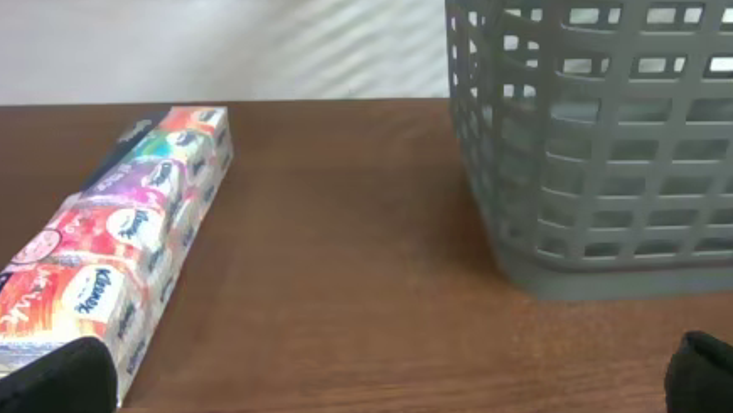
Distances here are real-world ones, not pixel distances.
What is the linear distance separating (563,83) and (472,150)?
0.148m

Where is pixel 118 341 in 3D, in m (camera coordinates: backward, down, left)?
(-0.282, 0.066, 0.122)

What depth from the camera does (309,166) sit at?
19.51 inches

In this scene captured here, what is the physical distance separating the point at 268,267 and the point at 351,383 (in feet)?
0.373

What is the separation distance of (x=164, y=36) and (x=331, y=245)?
33.2 centimetres

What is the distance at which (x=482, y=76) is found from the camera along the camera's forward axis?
0.302 metres

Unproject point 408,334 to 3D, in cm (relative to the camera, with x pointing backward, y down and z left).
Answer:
(-33.1, 7.6, -2.6)

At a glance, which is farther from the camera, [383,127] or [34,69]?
[34,69]

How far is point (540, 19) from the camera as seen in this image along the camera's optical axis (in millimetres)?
251

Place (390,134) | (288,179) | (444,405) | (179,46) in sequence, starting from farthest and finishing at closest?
(179,46) → (390,134) → (288,179) → (444,405)

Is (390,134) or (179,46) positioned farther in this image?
(179,46)

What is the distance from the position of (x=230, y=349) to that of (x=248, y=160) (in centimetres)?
22.2

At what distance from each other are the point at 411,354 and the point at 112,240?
0.586 feet

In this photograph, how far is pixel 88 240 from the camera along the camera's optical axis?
308 mm

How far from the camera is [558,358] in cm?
31.3

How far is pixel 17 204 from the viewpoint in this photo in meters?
0.455

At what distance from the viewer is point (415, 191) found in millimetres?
457

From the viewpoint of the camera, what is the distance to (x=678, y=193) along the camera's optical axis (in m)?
0.296

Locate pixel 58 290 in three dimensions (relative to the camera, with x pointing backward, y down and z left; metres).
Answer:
(-0.279, 0.041, 0.150)

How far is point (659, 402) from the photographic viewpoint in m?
0.287

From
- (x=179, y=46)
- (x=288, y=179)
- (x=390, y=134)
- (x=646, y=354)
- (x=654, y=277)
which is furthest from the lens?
(x=179, y=46)

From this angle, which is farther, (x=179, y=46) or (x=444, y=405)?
(x=179, y=46)

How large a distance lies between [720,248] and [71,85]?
2.077 ft
